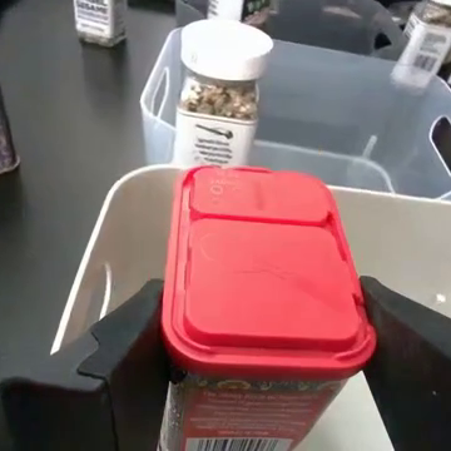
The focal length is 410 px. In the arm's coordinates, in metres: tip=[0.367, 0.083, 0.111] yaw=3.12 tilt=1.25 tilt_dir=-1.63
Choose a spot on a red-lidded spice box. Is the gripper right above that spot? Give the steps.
Red-lidded spice box: pixel (261, 261)
Where the gripper would land: (261, 300)
Error right in the image ≈ -0.003 m
Error up in the image ≈ -0.005 m (measured parallel to the ground, though from here the point appears above the landing spot)
Image right, in the arm's axes = (cos(yaw), sin(yaw)) = (cos(3.12), sin(3.12)) = (-1.000, 0.022)
Image up, in the arm's axes = (-sin(yaw), cos(yaw)) = (-0.022, -1.000)
Move = error right * image right + error up * image up = -0.003 * (-1.000, 0.022) + (-0.005) * (-0.022, -1.000) = (0.003, 0.005) m
Goal = tip + move = (0.367, 0.083) + (0.003, 0.005) = (0.370, 0.088) m
Distance to move = sqrt(0.003^2 + 0.005^2) = 0.006 m
Lined up (within 0.02 m)? 0.006 < 0.02, so yes
